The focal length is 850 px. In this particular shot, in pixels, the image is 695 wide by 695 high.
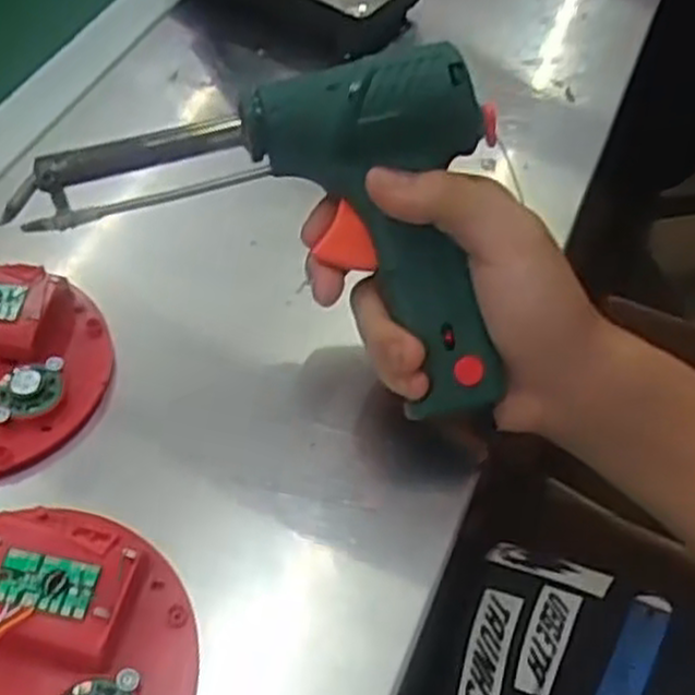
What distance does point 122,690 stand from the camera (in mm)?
274

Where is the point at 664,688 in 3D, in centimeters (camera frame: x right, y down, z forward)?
(15.6, 17.0, 41.9)

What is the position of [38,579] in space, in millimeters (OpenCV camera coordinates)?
(-111, 83, 286)

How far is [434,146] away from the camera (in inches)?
13.62

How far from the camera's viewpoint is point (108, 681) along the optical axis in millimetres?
276

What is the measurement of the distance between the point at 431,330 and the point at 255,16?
32.9 cm

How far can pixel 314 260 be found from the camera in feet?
1.149

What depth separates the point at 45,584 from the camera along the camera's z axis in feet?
0.938

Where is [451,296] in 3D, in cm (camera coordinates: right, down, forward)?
(3.9, -1.9, 34.2)

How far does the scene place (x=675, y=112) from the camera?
3.961ft

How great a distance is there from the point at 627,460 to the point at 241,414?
0.366 meters

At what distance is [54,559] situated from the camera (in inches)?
11.50

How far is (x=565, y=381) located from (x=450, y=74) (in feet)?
0.415

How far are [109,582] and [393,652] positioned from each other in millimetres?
336

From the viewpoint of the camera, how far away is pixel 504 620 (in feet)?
1.465

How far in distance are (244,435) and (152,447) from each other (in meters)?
0.076

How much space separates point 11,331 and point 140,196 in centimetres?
8.8

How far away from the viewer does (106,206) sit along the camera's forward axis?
34.2 cm
